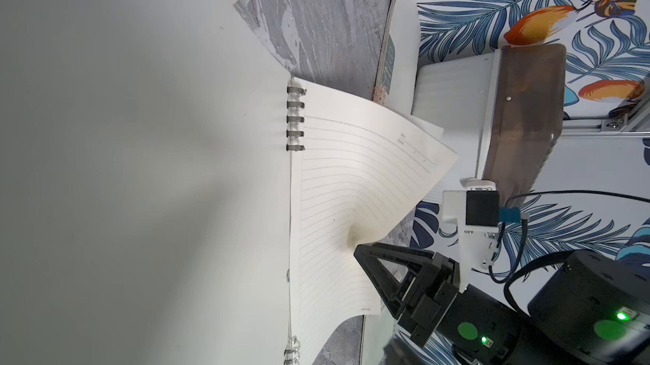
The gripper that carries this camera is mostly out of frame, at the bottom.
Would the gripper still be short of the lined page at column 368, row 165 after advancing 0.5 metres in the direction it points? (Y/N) N
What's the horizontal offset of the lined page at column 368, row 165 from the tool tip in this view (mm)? right: 82 millimetres
